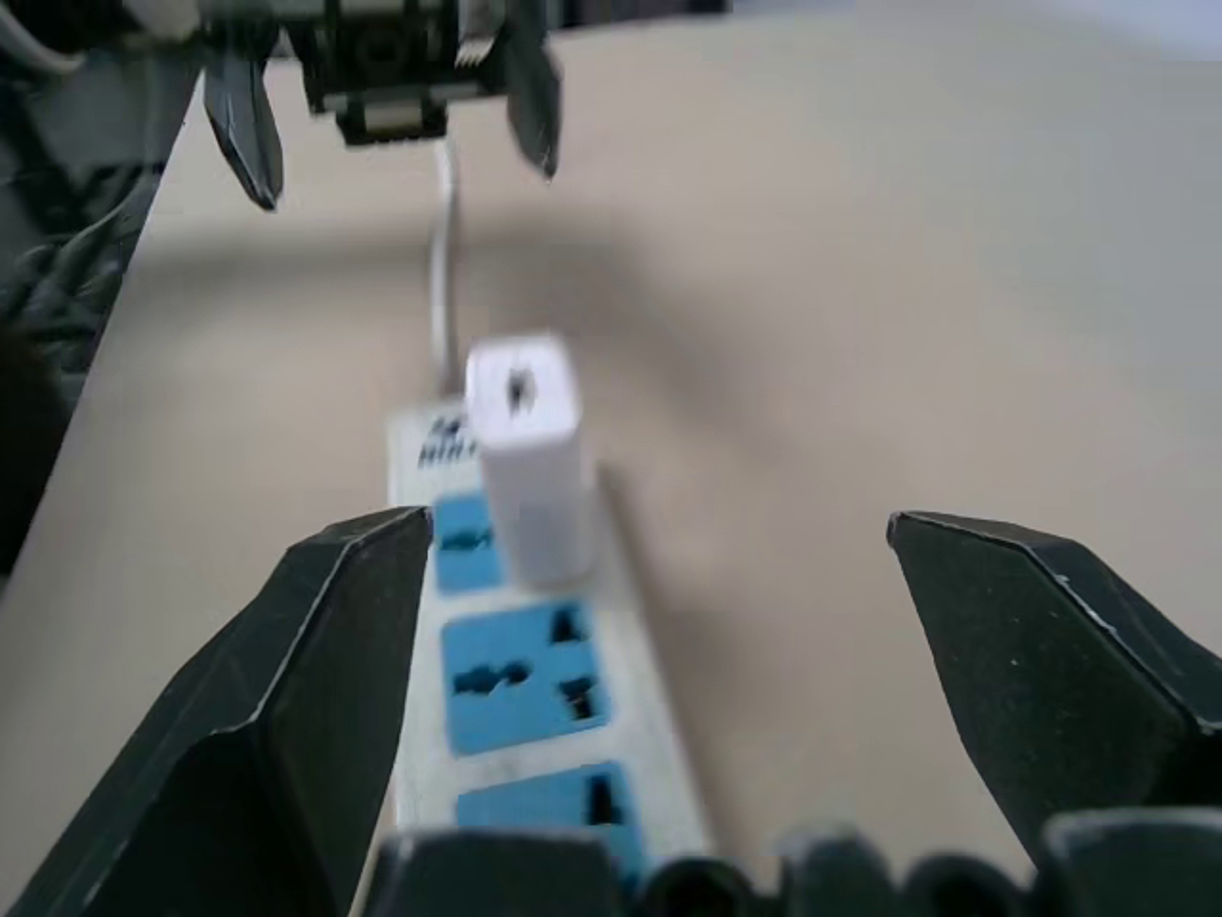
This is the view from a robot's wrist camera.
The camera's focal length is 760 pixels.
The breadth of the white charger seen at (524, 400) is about 2 centimetres.
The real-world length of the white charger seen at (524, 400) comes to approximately 6 centimetres.
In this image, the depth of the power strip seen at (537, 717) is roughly 16 centimetres.
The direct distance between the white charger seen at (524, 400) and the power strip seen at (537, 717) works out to 7 centimetres.
